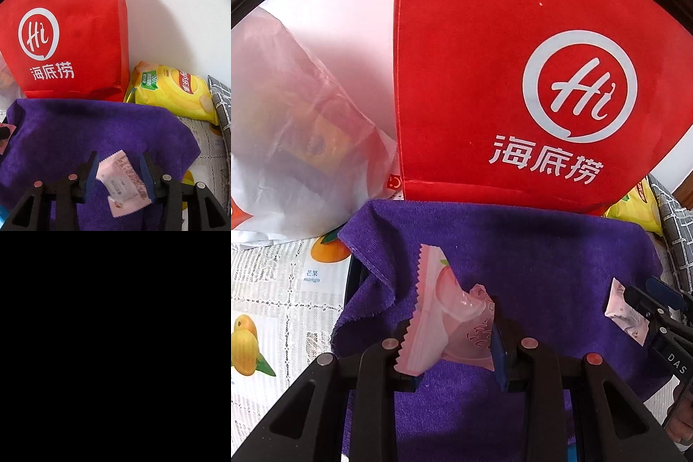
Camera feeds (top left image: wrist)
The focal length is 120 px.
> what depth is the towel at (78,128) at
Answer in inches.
7.3in
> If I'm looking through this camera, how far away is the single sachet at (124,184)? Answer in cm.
11.5cm
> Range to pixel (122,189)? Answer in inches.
4.4in
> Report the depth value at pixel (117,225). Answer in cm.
9.4cm
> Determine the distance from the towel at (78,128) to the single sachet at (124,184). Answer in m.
0.114m
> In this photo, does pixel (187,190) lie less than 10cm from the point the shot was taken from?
yes
